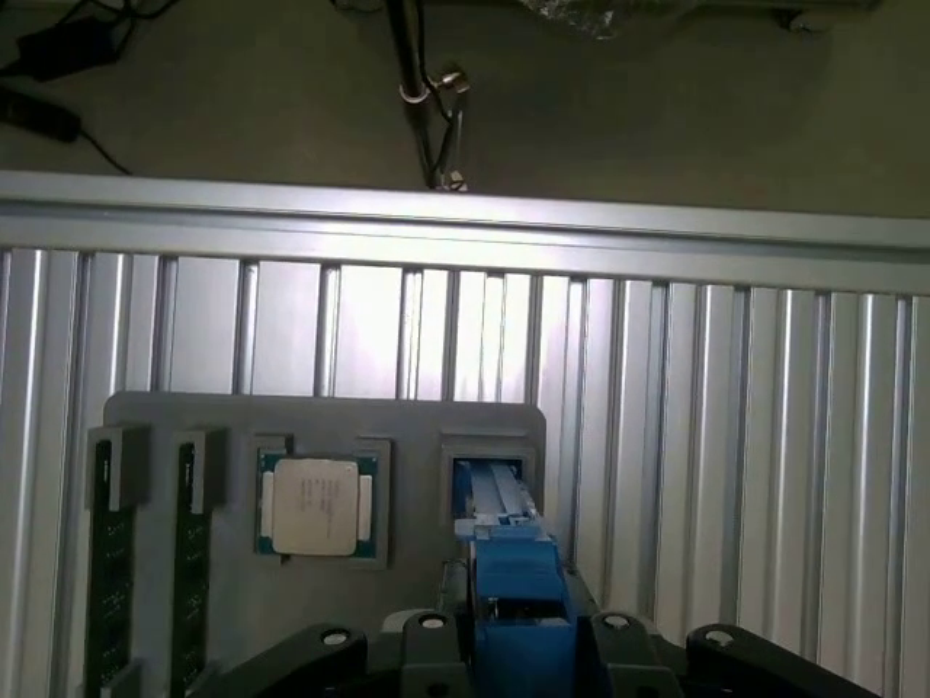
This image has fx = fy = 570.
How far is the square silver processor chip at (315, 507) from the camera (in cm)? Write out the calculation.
Real span ~ 4.2 cm
Opposite edges: (315, 458), (315, 554)
Apparent span = 554 - 458 = 96 px
Depth = focal length * real span / apparent span = 570 * 4.2 / 96 = 24.9 cm
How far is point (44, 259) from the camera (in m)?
0.273
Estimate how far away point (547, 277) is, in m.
0.277
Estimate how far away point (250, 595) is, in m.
0.261
